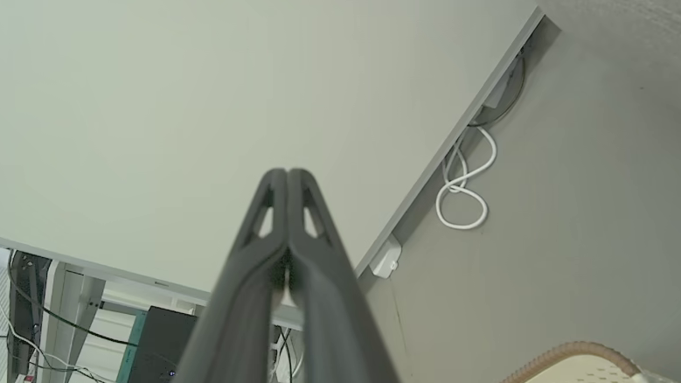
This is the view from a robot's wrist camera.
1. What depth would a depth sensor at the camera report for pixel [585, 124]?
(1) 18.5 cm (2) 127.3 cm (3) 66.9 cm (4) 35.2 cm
(3)
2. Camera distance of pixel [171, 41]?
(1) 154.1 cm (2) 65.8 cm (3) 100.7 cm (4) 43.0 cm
(2)
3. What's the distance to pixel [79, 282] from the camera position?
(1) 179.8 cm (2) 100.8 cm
(2)
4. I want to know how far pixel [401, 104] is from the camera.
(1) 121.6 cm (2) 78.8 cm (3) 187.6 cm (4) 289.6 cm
(2)
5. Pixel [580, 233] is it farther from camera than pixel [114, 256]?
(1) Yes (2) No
(2)
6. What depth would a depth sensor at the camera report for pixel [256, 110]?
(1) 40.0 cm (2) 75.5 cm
(2)
